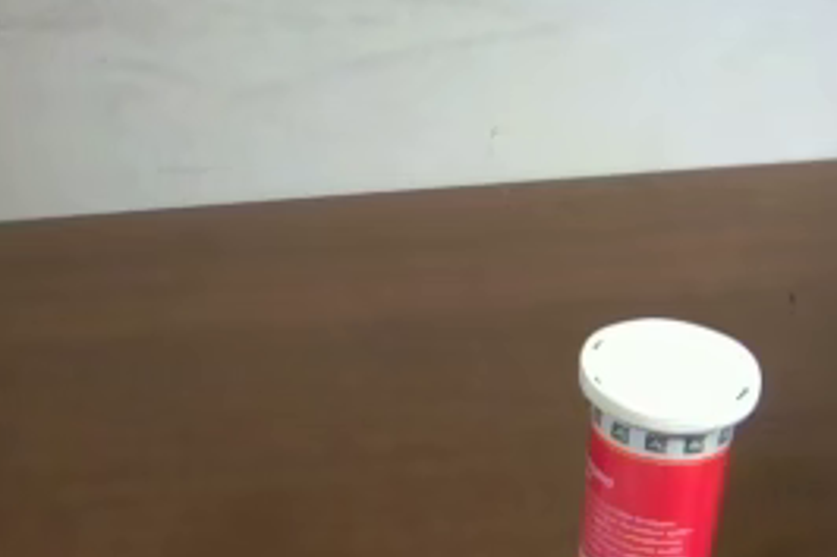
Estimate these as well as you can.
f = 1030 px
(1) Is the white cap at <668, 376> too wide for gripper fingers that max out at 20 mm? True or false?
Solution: true
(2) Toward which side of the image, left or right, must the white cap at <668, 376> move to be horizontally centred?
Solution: left
